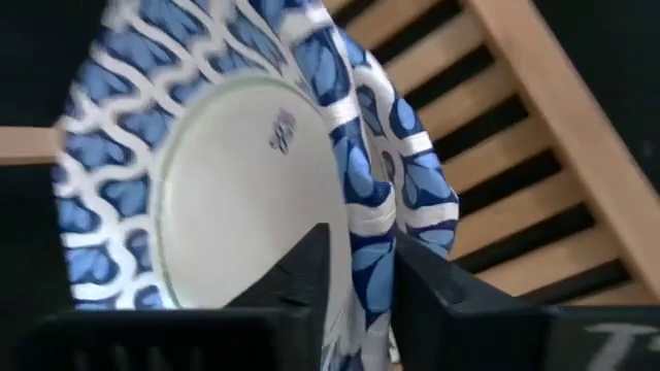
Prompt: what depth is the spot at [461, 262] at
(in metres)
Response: About 0.158 m from the camera.

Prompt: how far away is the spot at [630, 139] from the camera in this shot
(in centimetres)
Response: Estimated at 13.5 cm.

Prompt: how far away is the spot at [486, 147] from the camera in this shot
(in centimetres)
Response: The spot at [486, 147] sits about 14.9 cm away.

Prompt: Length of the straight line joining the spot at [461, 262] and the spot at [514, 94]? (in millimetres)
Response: Somewhere around 79 mm.

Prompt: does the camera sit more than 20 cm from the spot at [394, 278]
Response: No

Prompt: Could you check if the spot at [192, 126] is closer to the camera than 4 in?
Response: No

